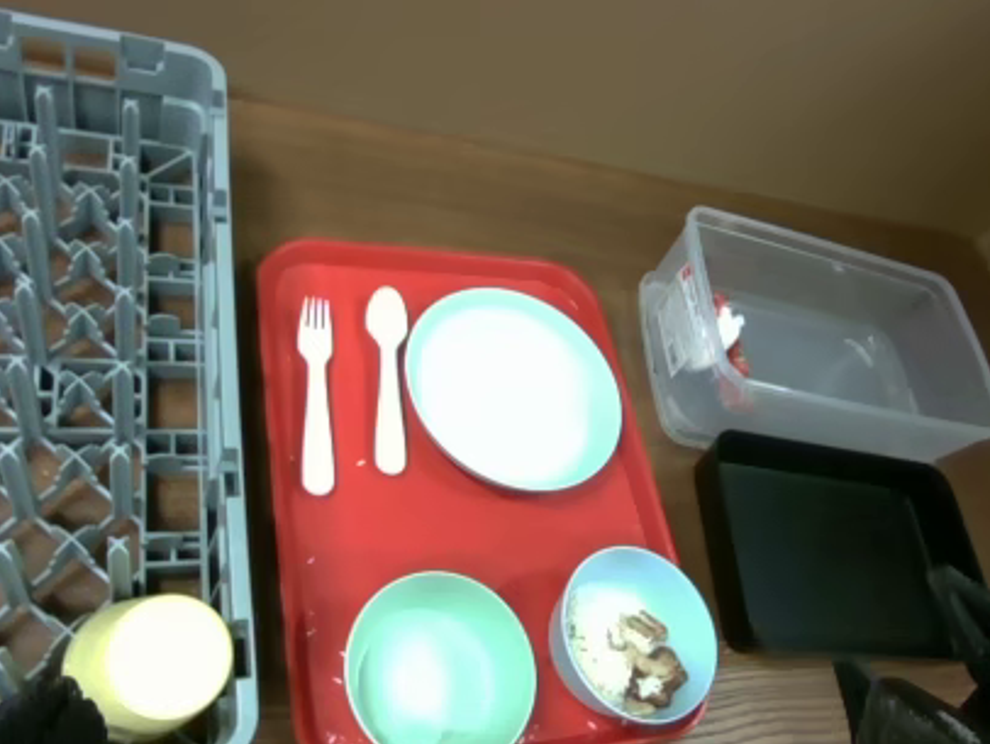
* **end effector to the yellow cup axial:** 20.6 cm
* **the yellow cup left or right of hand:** left
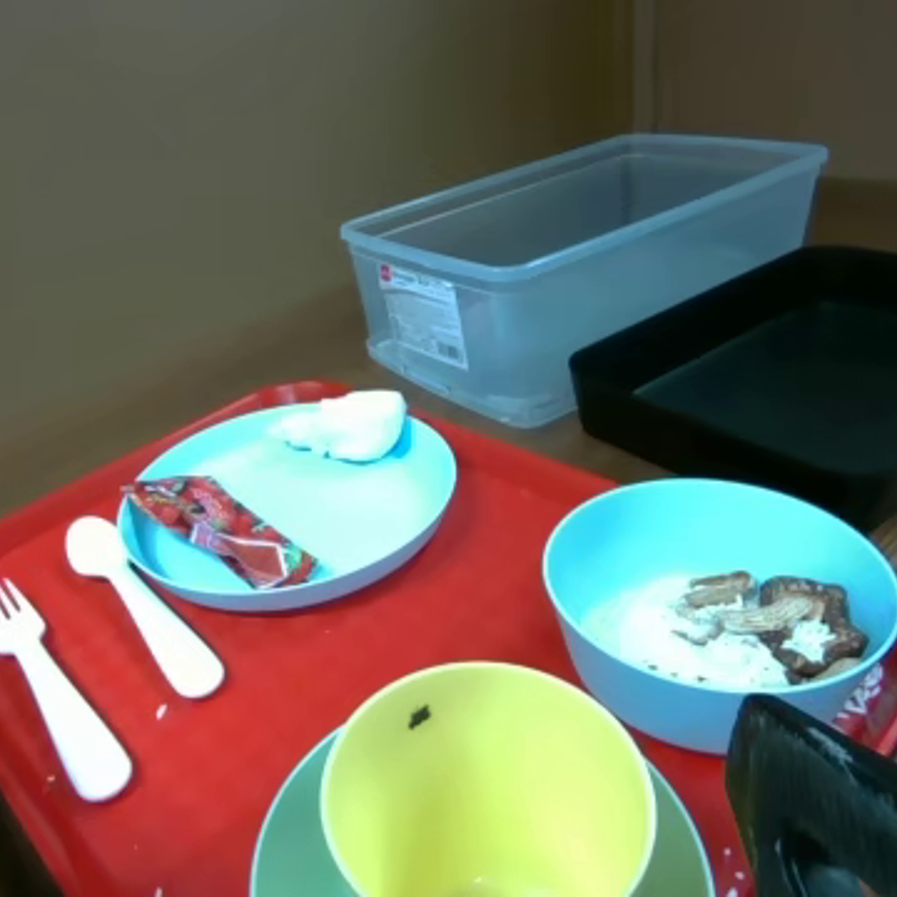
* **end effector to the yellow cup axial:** 9.1 cm
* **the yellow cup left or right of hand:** right
